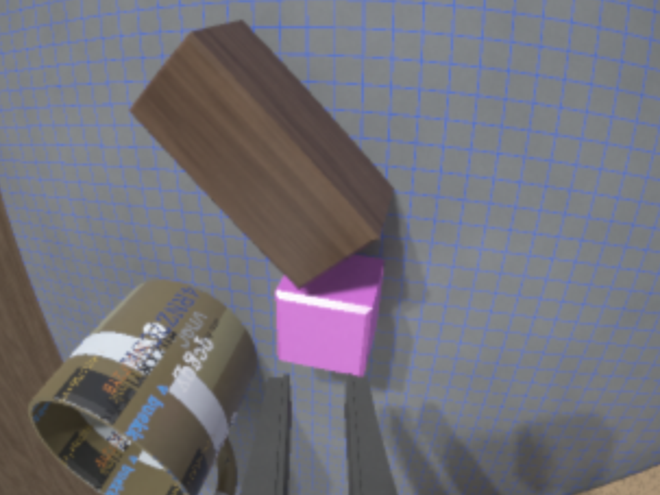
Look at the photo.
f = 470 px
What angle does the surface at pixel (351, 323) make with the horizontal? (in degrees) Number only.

1

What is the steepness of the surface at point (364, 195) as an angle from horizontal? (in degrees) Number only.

90

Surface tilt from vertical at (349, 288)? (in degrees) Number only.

0

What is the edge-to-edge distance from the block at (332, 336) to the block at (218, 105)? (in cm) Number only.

0.5

